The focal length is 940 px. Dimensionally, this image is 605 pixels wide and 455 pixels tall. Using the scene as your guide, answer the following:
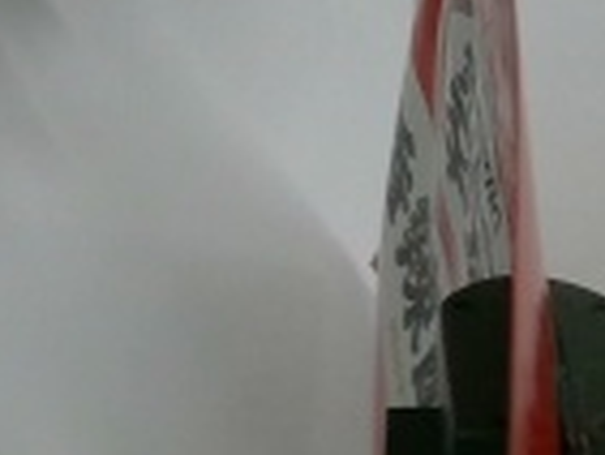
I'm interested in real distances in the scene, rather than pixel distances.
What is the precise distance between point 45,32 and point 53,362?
12.5 centimetres

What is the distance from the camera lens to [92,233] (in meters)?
0.317

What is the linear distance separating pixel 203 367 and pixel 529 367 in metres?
0.223

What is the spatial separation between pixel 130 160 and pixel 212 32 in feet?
0.200

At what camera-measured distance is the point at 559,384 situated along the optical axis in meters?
0.085

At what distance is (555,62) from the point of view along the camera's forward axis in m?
0.358

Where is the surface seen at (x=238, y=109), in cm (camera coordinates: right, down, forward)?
(-2.1, -4.1, 34.2)

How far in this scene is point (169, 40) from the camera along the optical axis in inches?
13.95

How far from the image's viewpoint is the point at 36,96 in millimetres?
341

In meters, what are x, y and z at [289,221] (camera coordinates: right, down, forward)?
(-0.003, -0.002, 0.322)

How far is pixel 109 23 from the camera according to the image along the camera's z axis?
14.03 inches

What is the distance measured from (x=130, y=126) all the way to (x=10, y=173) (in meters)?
0.042

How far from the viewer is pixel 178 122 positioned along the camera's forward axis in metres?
0.338

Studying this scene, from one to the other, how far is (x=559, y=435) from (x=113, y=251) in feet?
0.819

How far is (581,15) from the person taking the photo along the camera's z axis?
36.9 centimetres

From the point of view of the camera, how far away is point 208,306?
1.006 feet

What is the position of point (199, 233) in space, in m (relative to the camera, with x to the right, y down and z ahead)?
(-0.033, 0.003, 0.319)
